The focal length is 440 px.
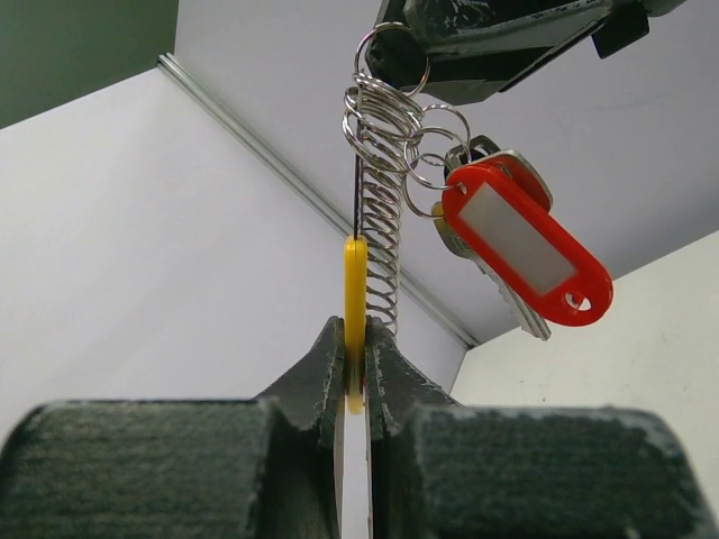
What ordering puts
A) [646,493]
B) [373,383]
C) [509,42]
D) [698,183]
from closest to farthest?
[646,493] → [373,383] → [509,42] → [698,183]

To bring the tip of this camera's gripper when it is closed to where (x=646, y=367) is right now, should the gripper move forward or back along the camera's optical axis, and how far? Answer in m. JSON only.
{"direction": "forward", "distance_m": 0.392}

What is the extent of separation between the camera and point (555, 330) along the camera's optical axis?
765mm

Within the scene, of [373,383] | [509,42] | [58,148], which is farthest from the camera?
[58,148]

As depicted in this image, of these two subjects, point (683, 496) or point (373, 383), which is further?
point (373, 383)

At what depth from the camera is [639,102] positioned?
617 millimetres

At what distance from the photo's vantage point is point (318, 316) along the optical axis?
873 millimetres

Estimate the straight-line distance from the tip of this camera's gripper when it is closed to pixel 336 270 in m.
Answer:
0.805

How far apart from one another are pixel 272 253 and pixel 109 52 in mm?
1276

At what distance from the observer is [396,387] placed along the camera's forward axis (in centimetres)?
8.7

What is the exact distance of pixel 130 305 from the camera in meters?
0.699

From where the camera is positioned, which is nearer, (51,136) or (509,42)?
(509,42)

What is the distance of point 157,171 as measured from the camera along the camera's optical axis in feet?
2.784

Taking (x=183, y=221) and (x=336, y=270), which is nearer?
(x=183, y=221)

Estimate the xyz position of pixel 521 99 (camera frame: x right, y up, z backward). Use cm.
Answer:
(25.3, 27.3, -68.4)

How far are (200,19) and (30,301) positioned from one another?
0.626 meters

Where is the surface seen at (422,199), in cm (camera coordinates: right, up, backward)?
(12.5, 14.9, -88.0)

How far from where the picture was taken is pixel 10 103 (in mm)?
1412

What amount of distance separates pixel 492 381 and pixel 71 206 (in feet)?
2.613

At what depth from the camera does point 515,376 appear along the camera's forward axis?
0.765m

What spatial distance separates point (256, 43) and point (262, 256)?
41.4 cm

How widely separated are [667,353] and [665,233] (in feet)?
0.872

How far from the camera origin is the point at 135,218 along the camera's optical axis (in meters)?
0.776

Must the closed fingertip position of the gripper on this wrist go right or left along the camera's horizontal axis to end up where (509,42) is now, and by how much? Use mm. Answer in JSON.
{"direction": "right", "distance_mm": 51}

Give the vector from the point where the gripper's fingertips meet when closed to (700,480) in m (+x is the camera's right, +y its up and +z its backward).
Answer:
(0.311, -0.170, -0.249)

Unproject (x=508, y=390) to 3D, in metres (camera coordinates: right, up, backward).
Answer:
(0.254, -0.199, -0.752)

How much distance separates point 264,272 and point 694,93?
732 millimetres
